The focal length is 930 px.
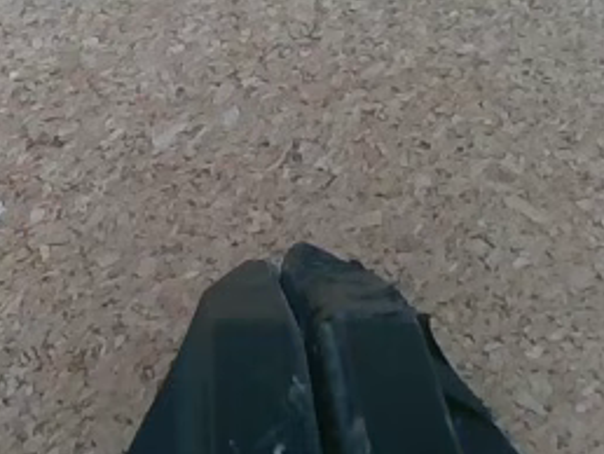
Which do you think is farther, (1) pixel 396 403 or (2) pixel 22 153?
(2) pixel 22 153

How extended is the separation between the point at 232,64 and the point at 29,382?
0.05m

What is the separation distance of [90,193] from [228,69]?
0.091ft

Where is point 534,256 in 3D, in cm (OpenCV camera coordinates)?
(2.7, 0.3, 11.1)

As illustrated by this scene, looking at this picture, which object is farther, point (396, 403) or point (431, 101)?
point (431, 101)

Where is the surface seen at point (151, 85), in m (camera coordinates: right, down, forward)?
(-0.021, -0.019, 0.124)

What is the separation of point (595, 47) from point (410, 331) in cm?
6.9

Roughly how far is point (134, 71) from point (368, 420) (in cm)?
7.3

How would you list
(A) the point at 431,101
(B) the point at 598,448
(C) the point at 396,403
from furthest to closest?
(A) the point at 431,101 > (B) the point at 598,448 > (C) the point at 396,403

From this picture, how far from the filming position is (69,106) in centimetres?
12.0

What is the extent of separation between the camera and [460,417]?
7.5cm

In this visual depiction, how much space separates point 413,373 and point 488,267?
37mm

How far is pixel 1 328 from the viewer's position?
0.329 feet

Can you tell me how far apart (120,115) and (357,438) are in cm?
6.8

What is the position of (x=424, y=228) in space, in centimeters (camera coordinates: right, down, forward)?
(1.4, 0.0, 11.3)

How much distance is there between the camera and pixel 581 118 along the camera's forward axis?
125 millimetres

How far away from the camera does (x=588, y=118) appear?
125 mm

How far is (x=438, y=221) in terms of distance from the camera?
0.11m

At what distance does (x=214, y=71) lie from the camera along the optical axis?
0.413ft

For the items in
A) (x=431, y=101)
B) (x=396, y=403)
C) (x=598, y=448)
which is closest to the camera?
(x=396, y=403)

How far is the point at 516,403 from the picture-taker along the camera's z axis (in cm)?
10.0

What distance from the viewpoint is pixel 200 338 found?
83 millimetres
